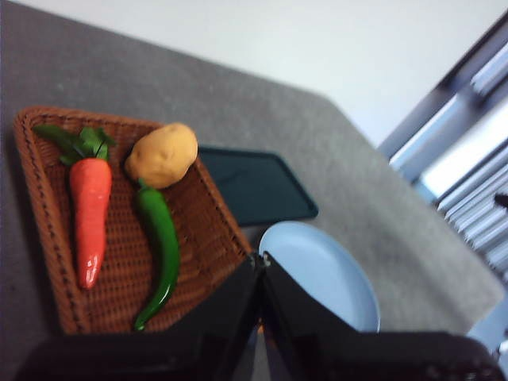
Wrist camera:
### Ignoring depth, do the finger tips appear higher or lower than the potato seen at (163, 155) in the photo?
Lower.

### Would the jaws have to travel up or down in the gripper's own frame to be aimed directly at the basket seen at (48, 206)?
Down.

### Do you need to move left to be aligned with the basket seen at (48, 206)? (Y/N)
Y.

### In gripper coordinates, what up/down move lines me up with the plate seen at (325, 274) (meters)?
Down: 0.237 m.

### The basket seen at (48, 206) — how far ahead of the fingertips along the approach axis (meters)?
Approx. 0.173 m.

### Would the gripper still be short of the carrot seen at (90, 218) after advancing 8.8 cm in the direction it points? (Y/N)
Y.

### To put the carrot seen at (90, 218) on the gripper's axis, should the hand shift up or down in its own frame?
Down.

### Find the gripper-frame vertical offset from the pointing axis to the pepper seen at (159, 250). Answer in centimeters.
Down: 11.5 cm.

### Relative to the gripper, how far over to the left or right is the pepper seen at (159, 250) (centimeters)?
Left: 10.3 cm.

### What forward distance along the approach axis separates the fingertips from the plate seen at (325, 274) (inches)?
Approx. 14.2 in.

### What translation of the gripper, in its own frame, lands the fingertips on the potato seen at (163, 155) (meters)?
Left: 0.113 m, down: 0.036 m, forward: 0.298 m.

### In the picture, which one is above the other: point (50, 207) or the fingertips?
Point (50, 207).

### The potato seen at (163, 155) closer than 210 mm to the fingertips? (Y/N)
N.

